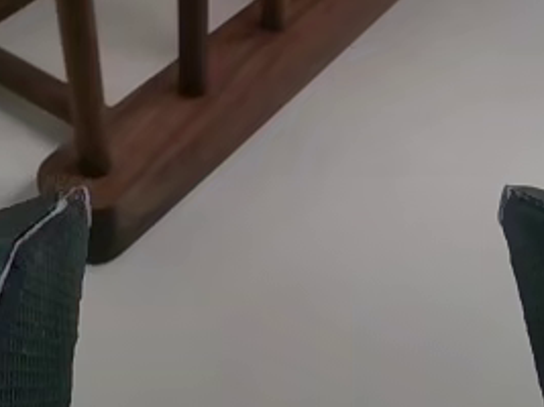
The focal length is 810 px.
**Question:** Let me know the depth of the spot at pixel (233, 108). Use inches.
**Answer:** 8.6 inches

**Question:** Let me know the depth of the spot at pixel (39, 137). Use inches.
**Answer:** 8.9 inches

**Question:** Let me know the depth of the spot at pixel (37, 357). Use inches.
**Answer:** 3.2 inches

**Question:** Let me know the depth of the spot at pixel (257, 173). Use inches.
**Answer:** 8.8 inches

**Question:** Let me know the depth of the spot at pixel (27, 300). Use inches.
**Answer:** 3.1 inches

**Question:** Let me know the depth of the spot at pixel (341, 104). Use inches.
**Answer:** 9.7 inches

